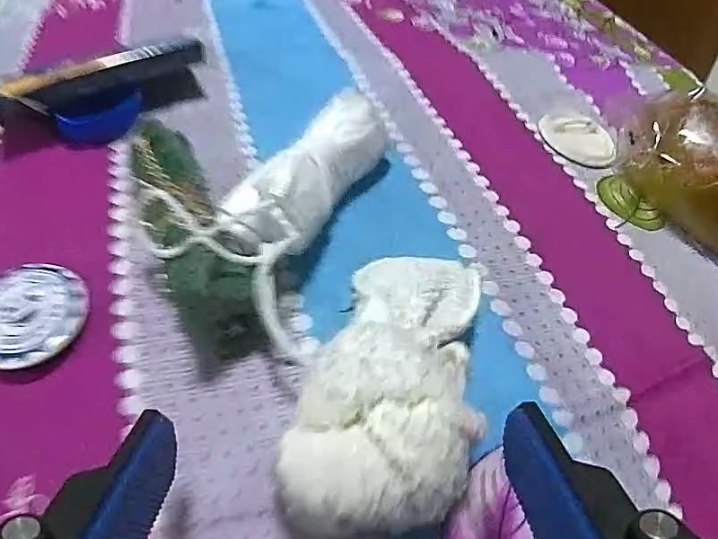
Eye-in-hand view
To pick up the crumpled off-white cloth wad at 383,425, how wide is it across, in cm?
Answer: 4.5 centimeters
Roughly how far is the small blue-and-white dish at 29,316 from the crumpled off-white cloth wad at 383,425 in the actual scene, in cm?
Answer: 11.7 centimeters
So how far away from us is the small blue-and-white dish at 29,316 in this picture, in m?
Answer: 0.156 meters
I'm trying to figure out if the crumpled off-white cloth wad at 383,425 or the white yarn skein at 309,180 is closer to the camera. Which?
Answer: The crumpled off-white cloth wad
